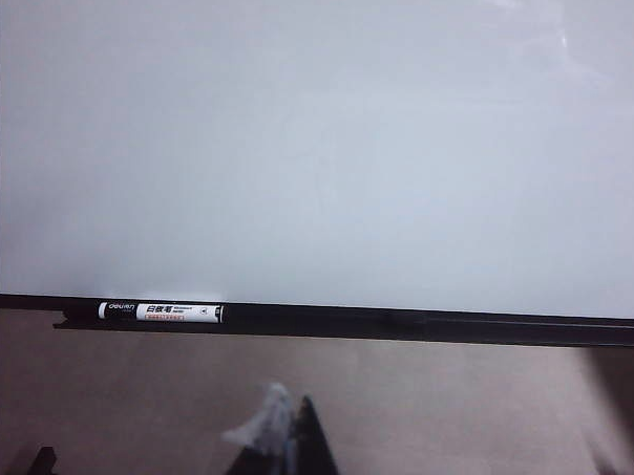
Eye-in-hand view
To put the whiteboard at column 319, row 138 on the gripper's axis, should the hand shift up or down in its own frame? In the gripper's frame, pointing straight at the whiteboard at column 319, row 138 requires the gripper to move down.
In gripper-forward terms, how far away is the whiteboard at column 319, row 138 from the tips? Ignoring sideways offset, the whiteboard is ahead of the fingertips along the gripper's axis by 30.0 cm.
